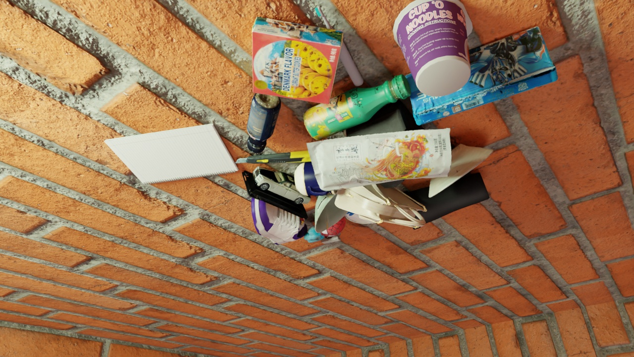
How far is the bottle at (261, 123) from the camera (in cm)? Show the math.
Edges: (267, 94), (255, 153)
Real span across the line of sight: about 12.2 cm
Apparent span = sqrt((267 - 255)^2 + (153 - 94)^2) = 60 px
Focal length: about 450 px
Distance = focal length * real span / apparent span = 450 * 12.2 / 60 = 91.5 cm
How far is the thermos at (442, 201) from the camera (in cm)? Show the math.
Edges: (419, 212), (486, 186)
Real span across the line of sight: about 18.6 cm
Apparent span = sqrt((486 - 419)^2 + (212 - 186)^2) = 72 px
Distance = focal length * real span / apparent span = 450 * 18.6 / 72 = 116.2 cm
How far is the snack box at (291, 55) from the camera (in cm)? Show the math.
Edges: (252, 54), (336, 67)
Real span across the line of sight: about 14.7 cm
Apparent span = sqrt((336 - 252)^2 + (67 - 54)^2) = 85 px
Distance = focal length * real span / apparent span = 450 * 14.7 / 85 = 77.8 cm
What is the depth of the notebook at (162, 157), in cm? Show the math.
Edges: (104, 141), (237, 170)
Real span across the line of sight: about 31.2 cm
Apparent span = sqrt((237 - 104)^2 + (170 - 141)^2) = 136 px
Distance = focal length * real span / apparent span = 450 * 31.2 / 136 = 103.2 cm
